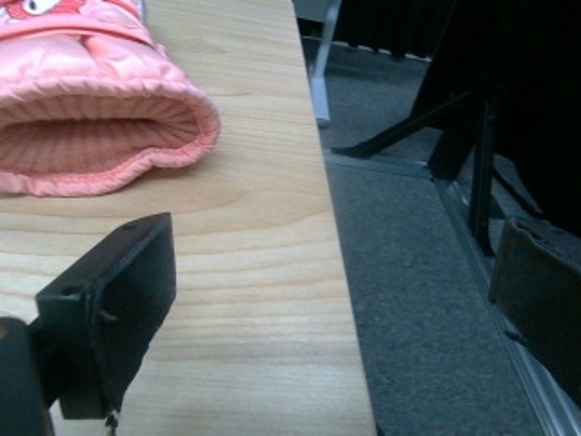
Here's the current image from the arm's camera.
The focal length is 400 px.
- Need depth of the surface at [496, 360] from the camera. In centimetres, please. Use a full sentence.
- The depth of the surface at [496, 360] is 84.9 cm.
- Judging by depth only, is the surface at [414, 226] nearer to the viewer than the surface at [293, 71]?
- No.
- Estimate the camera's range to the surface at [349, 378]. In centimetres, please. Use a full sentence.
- The depth at the surface at [349, 378] is 12.8 cm.
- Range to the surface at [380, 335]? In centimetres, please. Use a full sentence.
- Looking through the camera, the surface at [380, 335] is about 84.4 cm away.
